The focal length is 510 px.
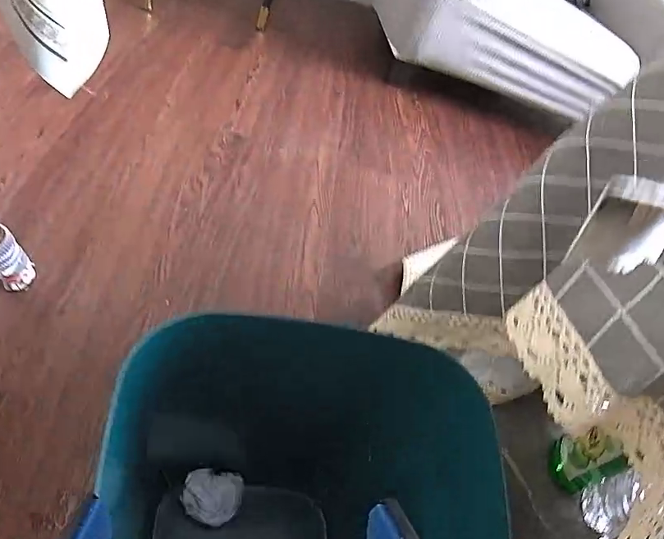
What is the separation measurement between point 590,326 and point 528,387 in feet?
0.805

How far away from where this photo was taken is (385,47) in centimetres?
130.6

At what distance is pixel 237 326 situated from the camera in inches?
11.04

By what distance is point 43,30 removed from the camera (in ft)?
1.045

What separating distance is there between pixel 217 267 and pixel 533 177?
416 millimetres

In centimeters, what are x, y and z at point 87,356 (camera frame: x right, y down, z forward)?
(-27.8, 9.3, 52.2)

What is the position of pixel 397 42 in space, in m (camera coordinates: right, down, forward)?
(0.164, -0.513, 1.050)

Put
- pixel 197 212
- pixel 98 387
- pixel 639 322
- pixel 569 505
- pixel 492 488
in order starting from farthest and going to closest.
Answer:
pixel 197 212 > pixel 98 387 > pixel 569 505 > pixel 492 488 > pixel 639 322

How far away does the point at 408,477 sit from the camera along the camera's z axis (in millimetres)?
360

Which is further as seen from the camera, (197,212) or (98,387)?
(197,212)

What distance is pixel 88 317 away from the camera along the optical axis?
1.817 ft

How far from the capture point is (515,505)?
1.408 feet

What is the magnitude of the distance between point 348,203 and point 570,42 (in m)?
0.685

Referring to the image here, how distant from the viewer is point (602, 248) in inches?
10.29

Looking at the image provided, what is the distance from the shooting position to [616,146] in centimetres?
33.6

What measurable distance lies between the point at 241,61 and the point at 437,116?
0.448 meters

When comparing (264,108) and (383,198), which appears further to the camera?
(264,108)

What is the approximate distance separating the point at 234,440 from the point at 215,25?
3.553 feet

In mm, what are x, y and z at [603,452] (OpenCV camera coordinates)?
(261, 151, 399)

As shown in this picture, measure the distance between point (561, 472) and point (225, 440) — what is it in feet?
1.105

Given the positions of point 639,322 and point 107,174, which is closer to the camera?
point 639,322

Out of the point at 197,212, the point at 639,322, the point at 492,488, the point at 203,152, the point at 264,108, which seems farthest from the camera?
the point at 264,108

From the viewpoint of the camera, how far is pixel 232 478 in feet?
1.473
